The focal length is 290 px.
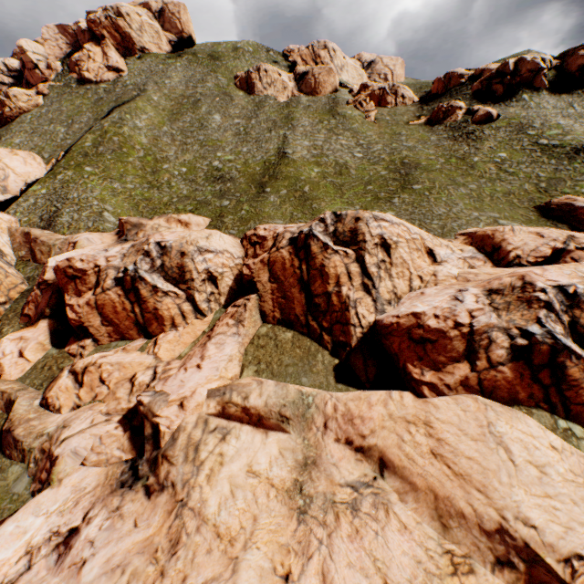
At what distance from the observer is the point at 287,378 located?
21297 millimetres

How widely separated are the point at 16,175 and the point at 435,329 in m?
62.1

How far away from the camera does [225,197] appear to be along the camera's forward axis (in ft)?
146

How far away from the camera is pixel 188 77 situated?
7300 cm

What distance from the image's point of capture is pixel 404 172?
142 ft

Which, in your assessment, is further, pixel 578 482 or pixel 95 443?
pixel 95 443

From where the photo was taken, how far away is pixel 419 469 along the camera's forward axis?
14.6 meters

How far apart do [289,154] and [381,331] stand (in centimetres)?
3949

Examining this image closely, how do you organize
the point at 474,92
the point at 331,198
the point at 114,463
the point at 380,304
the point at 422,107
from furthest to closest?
the point at 422,107
the point at 474,92
the point at 331,198
the point at 380,304
the point at 114,463

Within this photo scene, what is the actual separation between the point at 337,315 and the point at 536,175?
35.2 m

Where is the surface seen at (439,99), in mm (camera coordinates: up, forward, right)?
(39780, 60188, 30376)

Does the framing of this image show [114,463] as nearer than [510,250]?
Yes

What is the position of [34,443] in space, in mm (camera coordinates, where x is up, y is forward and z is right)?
(-10260, 19719, -17408)

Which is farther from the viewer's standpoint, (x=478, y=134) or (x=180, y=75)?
(x=180, y=75)

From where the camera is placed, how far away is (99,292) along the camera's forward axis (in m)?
26.2

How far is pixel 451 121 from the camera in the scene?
5162cm

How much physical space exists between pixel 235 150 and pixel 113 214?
978 inches

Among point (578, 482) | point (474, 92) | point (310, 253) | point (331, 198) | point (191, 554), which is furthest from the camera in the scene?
point (474, 92)

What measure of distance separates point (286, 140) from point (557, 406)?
5291 cm

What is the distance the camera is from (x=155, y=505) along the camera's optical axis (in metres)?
14.5

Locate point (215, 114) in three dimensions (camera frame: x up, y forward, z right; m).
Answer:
(38.06, 62.62, -16.34)

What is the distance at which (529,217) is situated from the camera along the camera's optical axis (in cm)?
3219

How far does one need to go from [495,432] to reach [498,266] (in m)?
16.2
